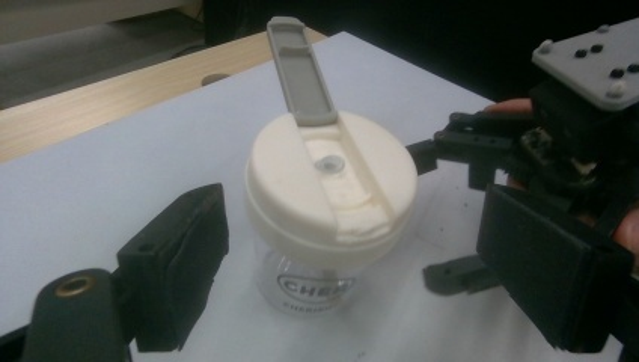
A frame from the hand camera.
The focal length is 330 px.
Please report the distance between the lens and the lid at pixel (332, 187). 0.140 metres
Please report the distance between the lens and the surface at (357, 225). 0.130 metres
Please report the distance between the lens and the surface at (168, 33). 1.781 metres
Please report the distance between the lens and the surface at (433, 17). 0.557 metres
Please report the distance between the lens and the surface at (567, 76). 0.148 metres
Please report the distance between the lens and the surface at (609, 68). 0.144 metres
